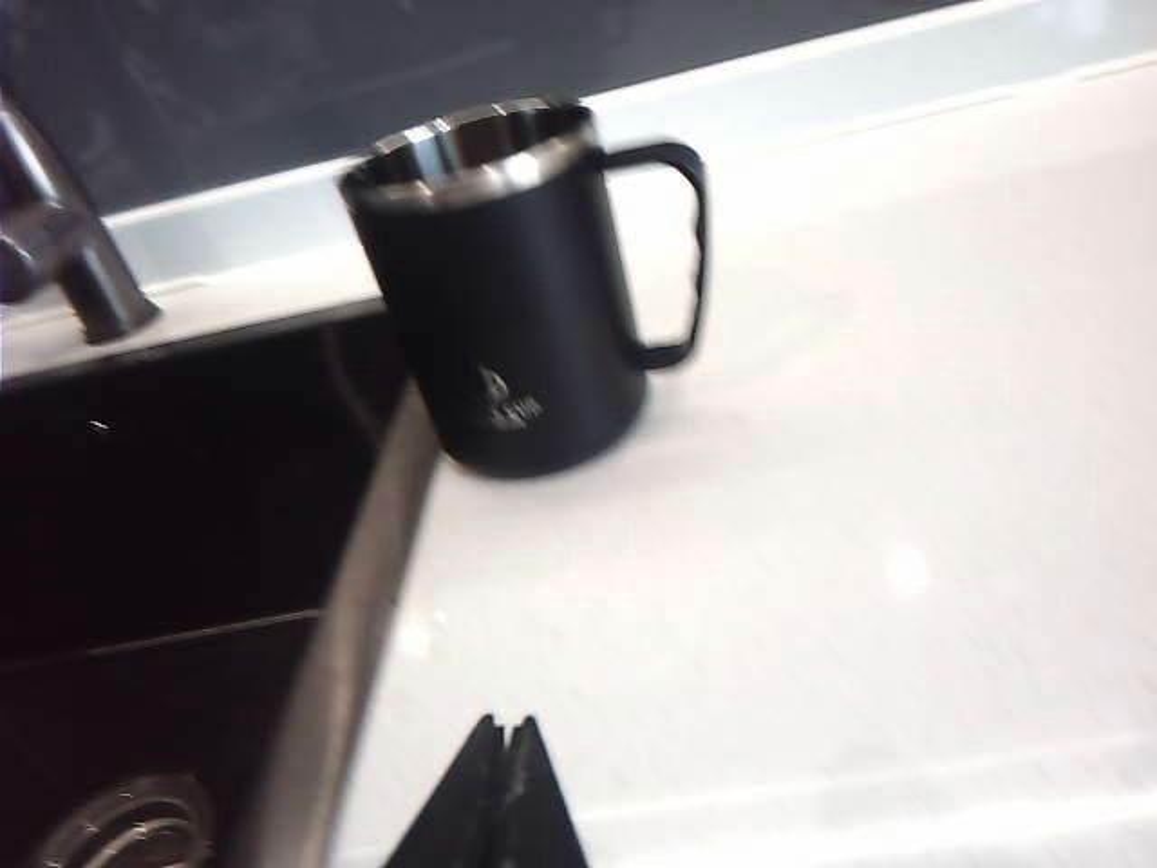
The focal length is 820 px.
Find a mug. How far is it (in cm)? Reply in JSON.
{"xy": [503, 292], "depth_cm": 24.7}
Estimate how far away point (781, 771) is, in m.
0.180
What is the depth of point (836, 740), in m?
0.183
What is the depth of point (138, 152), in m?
0.553
